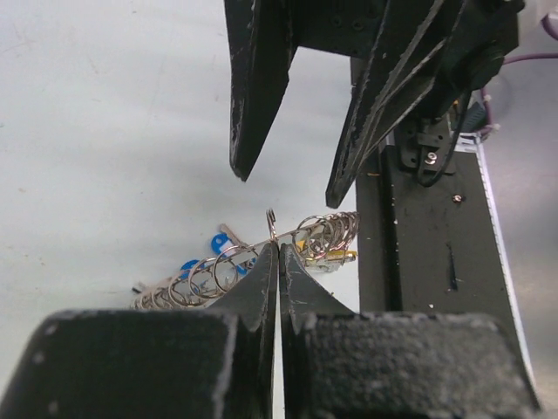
Where along the depth axis is point (x=417, y=14), counting from the camera (mm)?
105
Where along the depth axis is point (x=508, y=85), counting from the camera (mm)?
490
Where along the depth axis is point (x=490, y=216), counting from the camera (mm)?
386
Where along the depth axis is point (x=277, y=85), counting from the camera (mm)?
153
Where along the depth axis is point (x=302, y=145), counting from the camera (mm)?
386
Where along the depth axis is point (x=434, y=268), counting from the camera (mm)?
348
camera to point (x=6, y=279) distance pls
Report lengths in mm.
279
